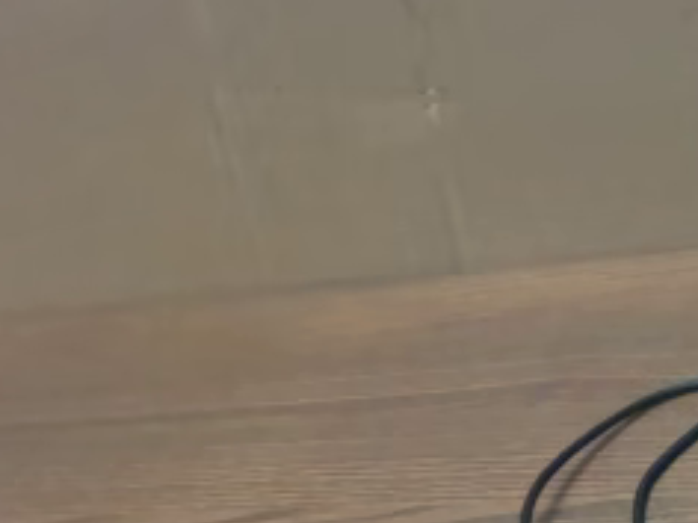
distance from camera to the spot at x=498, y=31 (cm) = 58.6
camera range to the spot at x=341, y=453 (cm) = 48.0
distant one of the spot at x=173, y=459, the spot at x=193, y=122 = spot at x=193, y=122
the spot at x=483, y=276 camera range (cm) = 63.8
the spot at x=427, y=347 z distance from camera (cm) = 56.3
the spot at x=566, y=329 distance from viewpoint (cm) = 54.2
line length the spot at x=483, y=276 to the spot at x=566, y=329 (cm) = 10.6
